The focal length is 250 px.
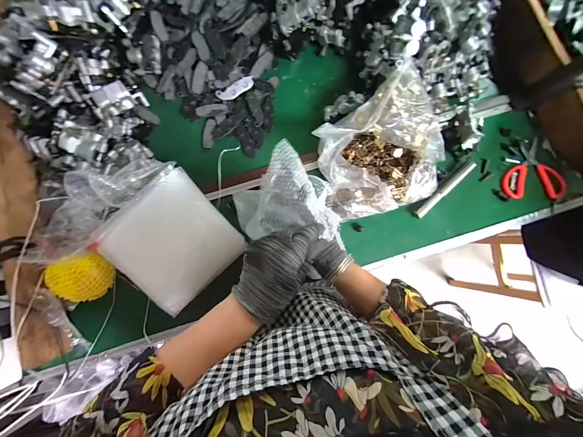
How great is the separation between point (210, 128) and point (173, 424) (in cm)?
56.6

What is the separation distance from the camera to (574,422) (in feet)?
0.529

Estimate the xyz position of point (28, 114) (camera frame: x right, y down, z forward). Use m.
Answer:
(-0.549, -0.218, 0.527)

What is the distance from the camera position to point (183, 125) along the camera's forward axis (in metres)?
0.612

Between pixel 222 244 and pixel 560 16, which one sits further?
pixel 560 16

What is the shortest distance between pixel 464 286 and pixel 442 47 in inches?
40.80

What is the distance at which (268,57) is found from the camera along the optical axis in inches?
24.46

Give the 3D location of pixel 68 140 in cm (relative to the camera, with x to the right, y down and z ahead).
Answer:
(-44.8, -15.7, 50.6)

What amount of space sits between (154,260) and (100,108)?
0.370m

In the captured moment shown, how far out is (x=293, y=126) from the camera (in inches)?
23.95

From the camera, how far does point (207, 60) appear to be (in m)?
0.578

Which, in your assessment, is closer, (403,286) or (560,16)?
(403,286)

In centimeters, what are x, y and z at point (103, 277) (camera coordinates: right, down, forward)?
(-38.4, 12.2, 51.4)

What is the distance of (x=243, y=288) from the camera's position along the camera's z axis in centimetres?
29.6

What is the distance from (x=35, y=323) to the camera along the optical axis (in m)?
0.474

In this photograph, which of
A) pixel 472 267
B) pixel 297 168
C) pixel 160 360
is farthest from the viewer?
pixel 472 267

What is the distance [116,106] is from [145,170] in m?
0.170

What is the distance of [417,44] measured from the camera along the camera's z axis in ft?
1.696

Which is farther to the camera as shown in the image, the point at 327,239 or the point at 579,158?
the point at 579,158

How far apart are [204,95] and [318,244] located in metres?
0.501

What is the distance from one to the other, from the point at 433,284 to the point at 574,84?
979 millimetres

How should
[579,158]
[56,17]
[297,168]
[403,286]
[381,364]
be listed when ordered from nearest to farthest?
[381,364]
[403,286]
[297,168]
[56,17]
[579,158]

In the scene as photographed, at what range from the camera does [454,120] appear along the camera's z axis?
609 millimetres
